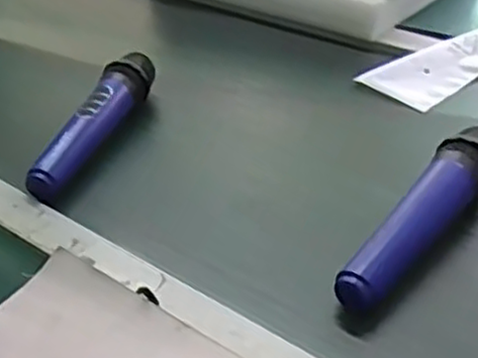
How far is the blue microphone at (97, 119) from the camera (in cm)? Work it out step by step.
Edge pixels: (147, 58), (28, 192)
True span across the line of sight ≈ 16.5 cm
Span in the image = √((147 - 28)² + (192 - 58)²) = 179 px
Focal length ≈ 740 px
Depth = focal length × true span / span in the image = 740 × 16.5 / 179 = 68.2 cm
